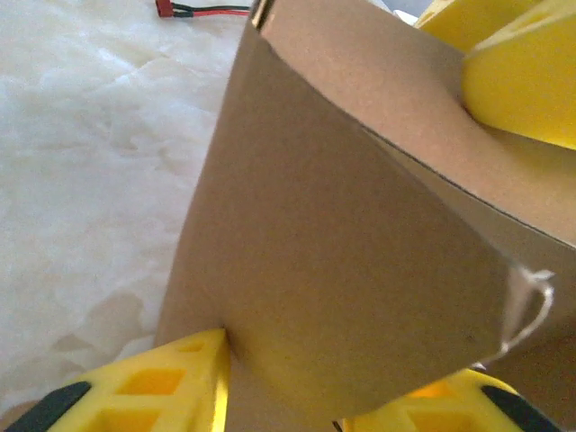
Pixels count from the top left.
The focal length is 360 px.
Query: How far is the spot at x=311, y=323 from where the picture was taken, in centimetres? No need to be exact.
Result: 7 cm
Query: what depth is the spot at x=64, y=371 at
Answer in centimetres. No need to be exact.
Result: 14 cm
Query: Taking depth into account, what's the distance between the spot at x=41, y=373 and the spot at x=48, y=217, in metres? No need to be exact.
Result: 0.07 m
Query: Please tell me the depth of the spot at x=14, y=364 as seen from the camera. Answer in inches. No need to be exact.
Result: 5 in
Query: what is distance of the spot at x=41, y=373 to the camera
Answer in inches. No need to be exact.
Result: 6 in
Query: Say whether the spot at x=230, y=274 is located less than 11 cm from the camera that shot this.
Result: Yes
